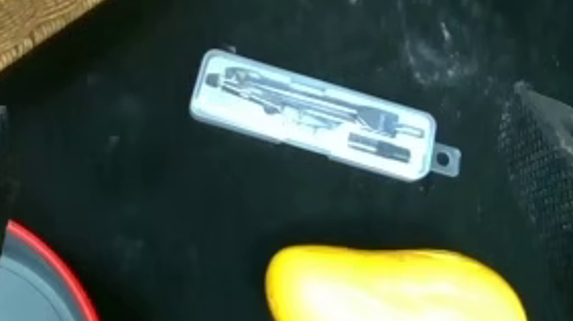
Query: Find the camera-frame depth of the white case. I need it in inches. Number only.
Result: 13.1
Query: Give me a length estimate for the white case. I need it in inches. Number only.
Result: 5.7
